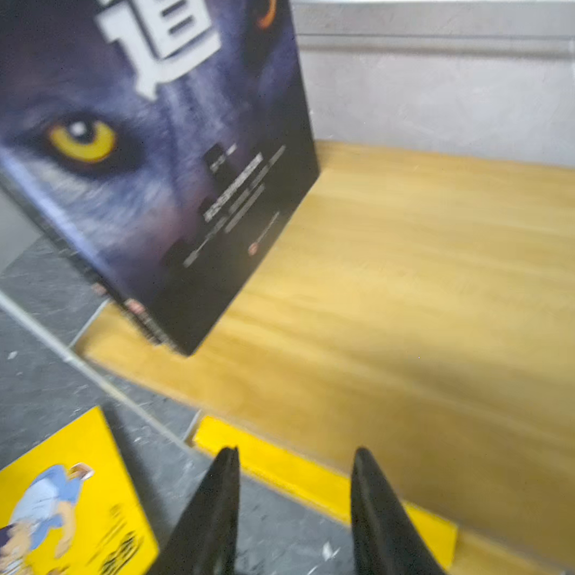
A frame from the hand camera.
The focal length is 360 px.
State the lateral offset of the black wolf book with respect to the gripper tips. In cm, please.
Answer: The left-right offset of the black wolf book with respect to the end effector is 6.3 centimetres to the left.
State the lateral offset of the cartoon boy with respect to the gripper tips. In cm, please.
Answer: The left-right offset of the cartoon boy with respect to the end effector is 21.6 centimetres to the left.
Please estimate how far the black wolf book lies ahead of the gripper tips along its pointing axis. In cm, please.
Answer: The gripper's remaining advance to be level with the black wolf book is 7.5 centimetres.
